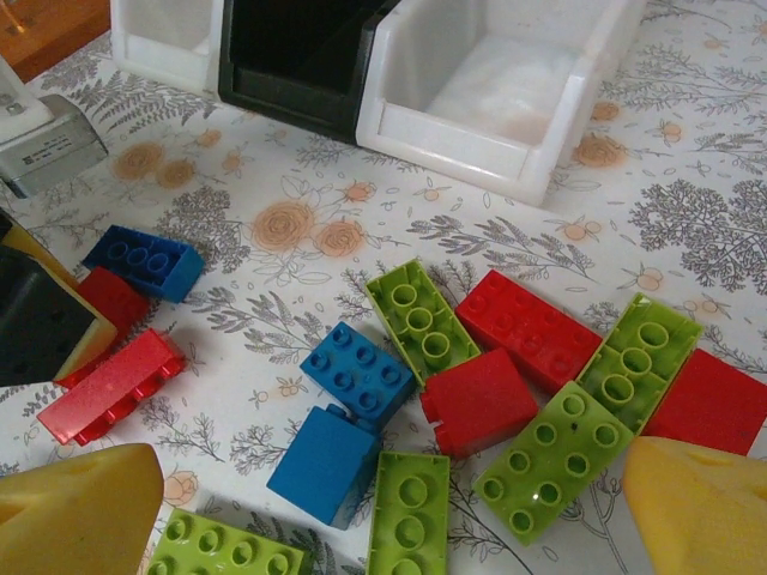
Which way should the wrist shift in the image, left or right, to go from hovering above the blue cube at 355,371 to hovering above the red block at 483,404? right
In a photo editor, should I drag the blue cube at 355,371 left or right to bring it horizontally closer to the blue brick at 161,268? left
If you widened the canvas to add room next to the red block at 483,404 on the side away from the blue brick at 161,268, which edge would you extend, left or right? right
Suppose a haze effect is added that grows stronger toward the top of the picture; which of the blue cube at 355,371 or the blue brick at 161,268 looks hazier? the blue brick
